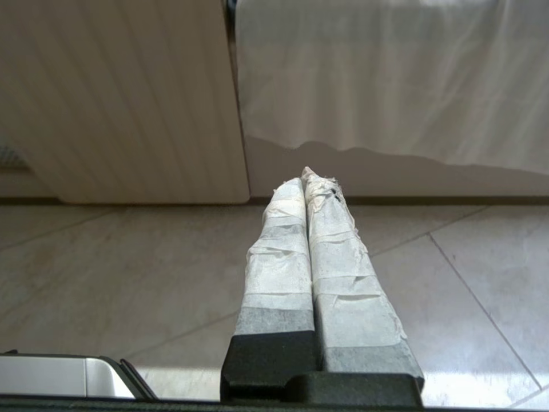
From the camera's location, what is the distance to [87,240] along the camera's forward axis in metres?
0.821

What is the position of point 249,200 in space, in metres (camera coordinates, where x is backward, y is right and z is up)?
(-0.840, -0.057, 0.013)

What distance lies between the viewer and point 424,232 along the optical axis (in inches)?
31.66

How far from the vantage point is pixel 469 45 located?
0.491 metres

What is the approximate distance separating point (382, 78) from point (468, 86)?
0.422 ft

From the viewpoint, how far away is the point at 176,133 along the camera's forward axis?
24.36 inches

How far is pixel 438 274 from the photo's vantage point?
2.471 feet

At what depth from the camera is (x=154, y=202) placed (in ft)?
2.673

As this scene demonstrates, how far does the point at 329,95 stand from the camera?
0.555m

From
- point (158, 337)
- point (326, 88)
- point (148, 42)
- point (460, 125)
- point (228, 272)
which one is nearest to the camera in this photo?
point (148, 42)

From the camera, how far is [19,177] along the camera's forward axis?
30.93 inches

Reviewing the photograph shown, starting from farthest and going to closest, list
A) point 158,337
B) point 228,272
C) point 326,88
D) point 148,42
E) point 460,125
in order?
1. point 228,272
2. point 158,337
3. point 460,125
4. point 326,88
5. point 148,42

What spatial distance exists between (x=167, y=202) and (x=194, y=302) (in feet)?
0.736

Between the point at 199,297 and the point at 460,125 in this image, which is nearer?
the point at 460,125

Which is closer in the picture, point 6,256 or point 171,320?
point 171,320

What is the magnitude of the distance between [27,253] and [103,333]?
27.5 cm

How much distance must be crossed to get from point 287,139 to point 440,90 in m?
0.243

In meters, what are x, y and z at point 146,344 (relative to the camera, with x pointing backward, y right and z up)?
(-0.695, -0.243, -0.262)

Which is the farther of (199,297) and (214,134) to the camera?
(199,297)

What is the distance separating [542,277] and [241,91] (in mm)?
706

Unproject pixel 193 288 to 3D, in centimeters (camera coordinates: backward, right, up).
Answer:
(-75.1, -16.6, -16.8)

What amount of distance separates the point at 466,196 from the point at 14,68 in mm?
860

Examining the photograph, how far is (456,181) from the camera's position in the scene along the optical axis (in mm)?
752
